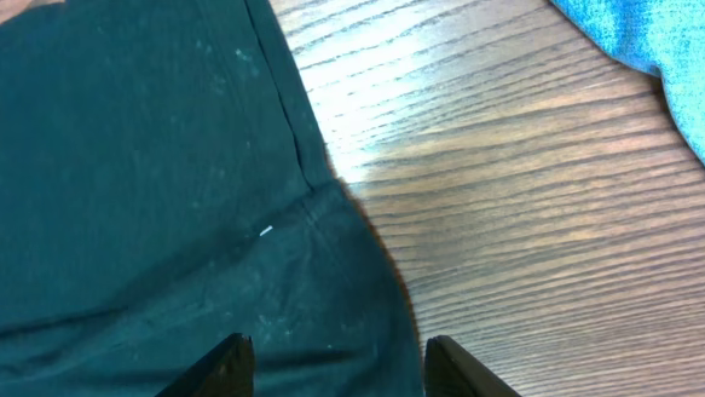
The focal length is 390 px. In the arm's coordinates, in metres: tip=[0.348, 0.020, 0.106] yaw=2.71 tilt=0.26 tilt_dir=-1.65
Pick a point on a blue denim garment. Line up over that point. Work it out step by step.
Blue denim garment: at (662, 32)
Where the gripper would land: (357, 237)
Error right in the picture ≈ 0.123 m
Error up in the picture ≈ 0.095 m
Picture right, in the arm's axes = (cos(yaw), sin(yaw)) = (cos(2.71), sin(2.71)) = (-0.908, 0.418)
Picture up, in the arm's axes = (-sin(yaw), cos(yaw)) = (-0.418, -0.908)
Move = error right × picture right + error up × picture up = 0.123 × (-0.908, 0.418) + 0.095 × (-0.418, -0.908) = (-0.151, -0.035) m
Target = tip + move = (0.348, 0.020) + (-0.151, -0.035) = (0.197, -0.015) m
Distance to move = √((-0.151)² + (-0.035)²) = 0.155 m
Lined up before the move (within 0.02 m)? 0.155 ≥ 0.02, so no
